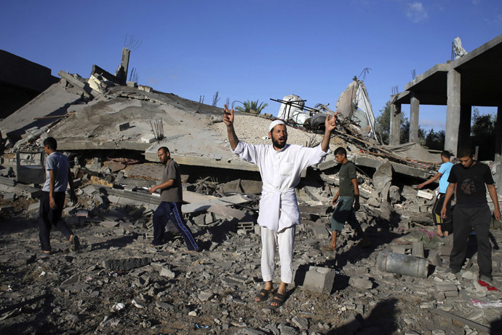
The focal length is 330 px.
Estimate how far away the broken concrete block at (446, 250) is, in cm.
524.2
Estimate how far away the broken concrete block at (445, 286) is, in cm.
398.0
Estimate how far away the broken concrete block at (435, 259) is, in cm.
509.8
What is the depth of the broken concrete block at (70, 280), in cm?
378.1
